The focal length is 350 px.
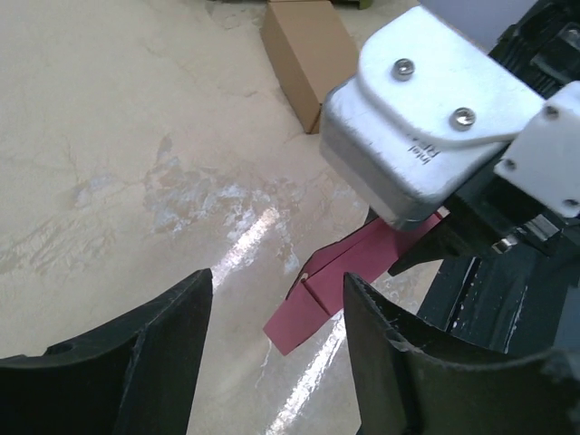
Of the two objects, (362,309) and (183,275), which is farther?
(183,275)

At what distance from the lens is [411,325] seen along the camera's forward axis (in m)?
0.09

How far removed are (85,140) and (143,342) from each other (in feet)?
1.18

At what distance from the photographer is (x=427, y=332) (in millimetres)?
84

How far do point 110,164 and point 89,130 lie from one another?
0.156ft

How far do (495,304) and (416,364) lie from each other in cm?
40.9

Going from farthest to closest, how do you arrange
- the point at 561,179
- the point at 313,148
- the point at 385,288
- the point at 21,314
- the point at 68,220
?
the point at 313,148
the point at 385,288
the point at 68,220
the point at 21,314
the point at 561,179

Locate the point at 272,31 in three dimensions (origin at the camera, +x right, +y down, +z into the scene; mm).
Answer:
(-31, -248, 460)

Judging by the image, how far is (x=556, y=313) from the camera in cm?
41.7

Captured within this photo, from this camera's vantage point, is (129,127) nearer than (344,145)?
No

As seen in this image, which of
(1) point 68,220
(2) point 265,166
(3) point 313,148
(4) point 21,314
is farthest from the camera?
(3) point 313,148

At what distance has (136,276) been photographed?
32.5 centimetres

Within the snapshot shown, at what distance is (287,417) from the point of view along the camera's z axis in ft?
1.01

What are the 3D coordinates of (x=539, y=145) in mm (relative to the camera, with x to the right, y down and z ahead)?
(48, -15, 69)

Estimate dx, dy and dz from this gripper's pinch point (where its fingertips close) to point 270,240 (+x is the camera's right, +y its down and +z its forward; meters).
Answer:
(-0.019, -0.003, 0.226)

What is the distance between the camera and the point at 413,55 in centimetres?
9.2

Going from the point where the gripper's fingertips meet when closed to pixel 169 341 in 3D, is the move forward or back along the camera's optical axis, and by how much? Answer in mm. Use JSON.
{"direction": "back", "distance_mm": 54}

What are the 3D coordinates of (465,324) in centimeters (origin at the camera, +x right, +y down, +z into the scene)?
(18.7, 11.5, 38.6)

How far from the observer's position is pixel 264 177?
0.40 meters

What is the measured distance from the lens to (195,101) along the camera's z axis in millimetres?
423

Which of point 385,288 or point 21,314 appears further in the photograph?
point 385,288

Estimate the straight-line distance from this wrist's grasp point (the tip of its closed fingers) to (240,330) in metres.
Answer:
0.20

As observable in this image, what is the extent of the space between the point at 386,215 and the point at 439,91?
35 mm

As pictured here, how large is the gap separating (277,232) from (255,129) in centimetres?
13.6

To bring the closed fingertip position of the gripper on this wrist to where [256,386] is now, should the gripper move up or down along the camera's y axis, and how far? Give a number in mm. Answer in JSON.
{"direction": "down", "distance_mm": 124}

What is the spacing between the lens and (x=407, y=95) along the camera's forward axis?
0.09 m

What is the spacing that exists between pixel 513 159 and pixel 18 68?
490mm
